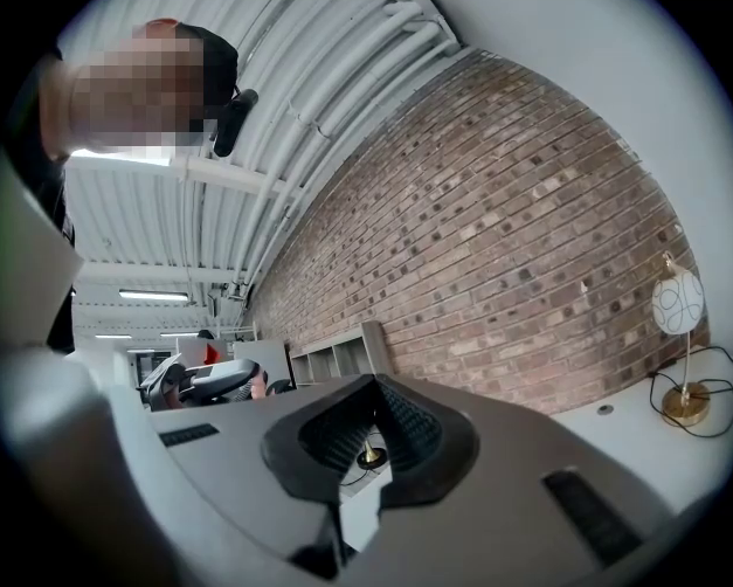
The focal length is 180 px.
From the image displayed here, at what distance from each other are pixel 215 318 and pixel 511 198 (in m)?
4.628

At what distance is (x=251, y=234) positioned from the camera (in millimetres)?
1554

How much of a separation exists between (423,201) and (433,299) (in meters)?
0.440

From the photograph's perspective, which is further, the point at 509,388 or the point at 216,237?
the point at 216,237

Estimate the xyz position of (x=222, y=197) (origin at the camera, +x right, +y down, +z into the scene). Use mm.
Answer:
(-1485, -981, 1407)

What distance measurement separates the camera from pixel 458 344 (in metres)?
0.618

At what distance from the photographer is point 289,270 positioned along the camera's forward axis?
68.47 inches

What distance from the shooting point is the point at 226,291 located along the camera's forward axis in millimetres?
2872

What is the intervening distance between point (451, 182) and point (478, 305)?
0.512m

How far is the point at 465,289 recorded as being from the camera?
603 millimetres

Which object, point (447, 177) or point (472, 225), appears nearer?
point (472, 225)

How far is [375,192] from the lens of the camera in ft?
3.028

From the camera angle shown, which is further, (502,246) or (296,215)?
(296,215)

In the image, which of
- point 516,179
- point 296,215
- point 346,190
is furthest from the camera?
point 296,215

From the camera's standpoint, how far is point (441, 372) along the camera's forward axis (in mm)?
662

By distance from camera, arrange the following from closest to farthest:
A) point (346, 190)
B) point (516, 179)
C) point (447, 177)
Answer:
point (516, 179), point (447, 177), point (346, 190)

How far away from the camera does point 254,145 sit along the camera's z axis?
1.086 meters

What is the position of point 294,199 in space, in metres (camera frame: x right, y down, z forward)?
(-0.688, -0.884, 1.496)

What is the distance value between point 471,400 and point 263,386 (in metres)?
0.200

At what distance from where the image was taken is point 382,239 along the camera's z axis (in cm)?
88.3

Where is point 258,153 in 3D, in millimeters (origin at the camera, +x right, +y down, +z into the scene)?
(-940, -1199, 1163)

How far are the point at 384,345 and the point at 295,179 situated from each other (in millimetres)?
1305

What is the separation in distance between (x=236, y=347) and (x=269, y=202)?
145.1 centimetres
